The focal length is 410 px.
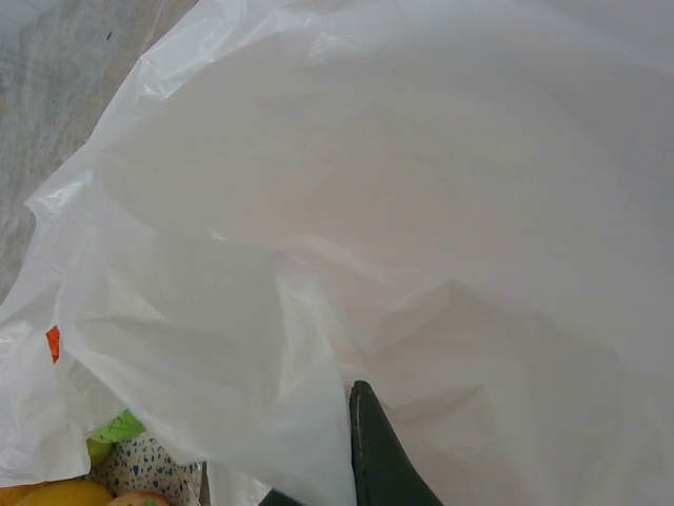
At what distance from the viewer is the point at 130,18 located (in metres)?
0.427

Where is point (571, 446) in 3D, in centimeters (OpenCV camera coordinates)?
(9.6, 8.0, 16.9)

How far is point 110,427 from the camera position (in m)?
0.265

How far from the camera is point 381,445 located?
66 millimetres

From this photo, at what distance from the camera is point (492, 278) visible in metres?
0.192

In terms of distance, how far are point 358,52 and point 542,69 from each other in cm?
10.1

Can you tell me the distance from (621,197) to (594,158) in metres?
0.020

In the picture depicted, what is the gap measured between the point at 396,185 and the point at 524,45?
91mm

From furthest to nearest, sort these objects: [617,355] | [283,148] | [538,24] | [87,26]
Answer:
[87,26]
[283,148]
[538,24]
[617,355]

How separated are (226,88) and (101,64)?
287 mm

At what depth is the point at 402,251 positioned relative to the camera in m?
0.220

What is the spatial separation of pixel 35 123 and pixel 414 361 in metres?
0.590

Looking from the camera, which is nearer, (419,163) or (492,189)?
(492,189)

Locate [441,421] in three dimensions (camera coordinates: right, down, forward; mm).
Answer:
(48, 80, 197)

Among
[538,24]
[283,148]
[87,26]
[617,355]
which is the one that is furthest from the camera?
[87,26]

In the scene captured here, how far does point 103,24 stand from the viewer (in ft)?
1.507

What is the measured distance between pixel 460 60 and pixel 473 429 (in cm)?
18.3

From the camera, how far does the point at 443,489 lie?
0.192 m

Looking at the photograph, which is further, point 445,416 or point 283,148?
point 283,148

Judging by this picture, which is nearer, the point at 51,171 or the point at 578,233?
the point at 578,233

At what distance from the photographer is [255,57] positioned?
25.6cm

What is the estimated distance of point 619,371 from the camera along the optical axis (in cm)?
16.3

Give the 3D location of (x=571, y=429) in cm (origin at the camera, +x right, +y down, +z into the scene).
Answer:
(9.6, 7.3, 17.0)
